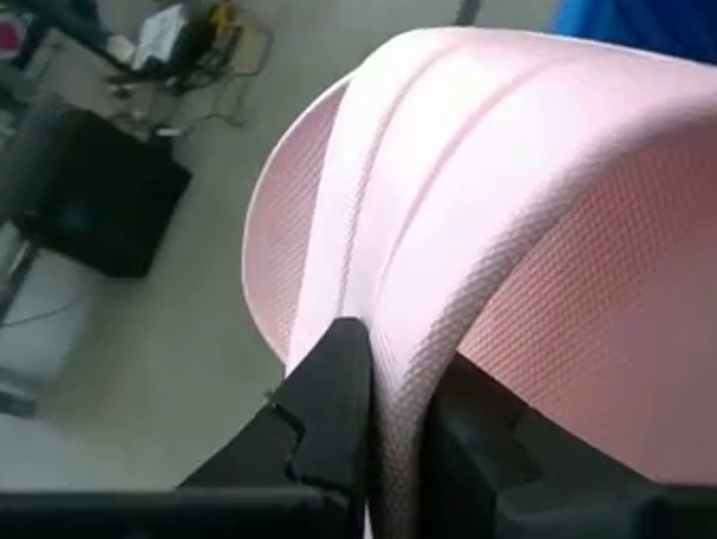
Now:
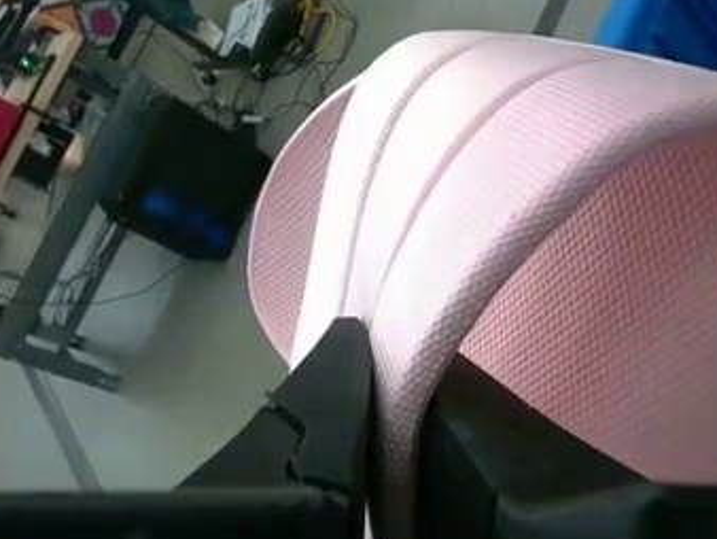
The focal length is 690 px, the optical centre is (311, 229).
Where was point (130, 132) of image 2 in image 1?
[41, 146]
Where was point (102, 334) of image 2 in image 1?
[14, 358]
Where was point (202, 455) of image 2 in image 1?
[127, 477]
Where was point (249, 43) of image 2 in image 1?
[163, 56]
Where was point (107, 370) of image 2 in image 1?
[19, 396]
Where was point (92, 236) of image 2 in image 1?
[2, 255]
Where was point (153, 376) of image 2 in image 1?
[71, 399]
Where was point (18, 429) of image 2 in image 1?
out of view
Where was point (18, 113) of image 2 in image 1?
out of view
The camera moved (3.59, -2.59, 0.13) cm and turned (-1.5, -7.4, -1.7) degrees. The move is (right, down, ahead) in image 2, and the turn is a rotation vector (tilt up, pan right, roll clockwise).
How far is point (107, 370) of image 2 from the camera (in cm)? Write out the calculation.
Match in image 1: (19, 396)
Lens distortion: small
Without the rotation = (19, 396) rotated by (1.5, 7.4, 1.7) degrees = (116, 363)
Parallax in x = 116 - 107 = 9 px, too small to triangulate
Estimated depth ≈ 304.3 cm
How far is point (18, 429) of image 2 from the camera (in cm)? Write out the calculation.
Match in image 1: out of view, so can't triangulate
Estimated depth ≈ 349.7 cm
